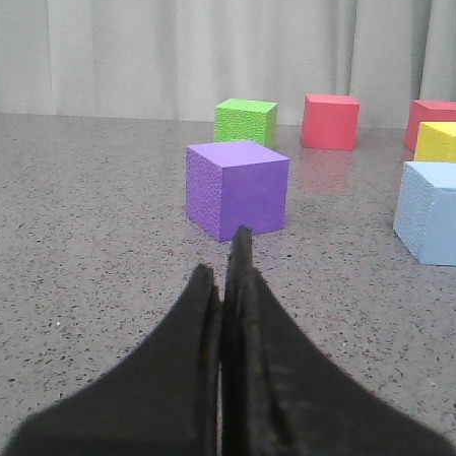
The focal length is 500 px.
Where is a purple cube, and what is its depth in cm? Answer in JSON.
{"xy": [236, 179], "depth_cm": 36.0}
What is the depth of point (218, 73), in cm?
73.8
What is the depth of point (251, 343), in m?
0.079
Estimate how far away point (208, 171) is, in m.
0.369
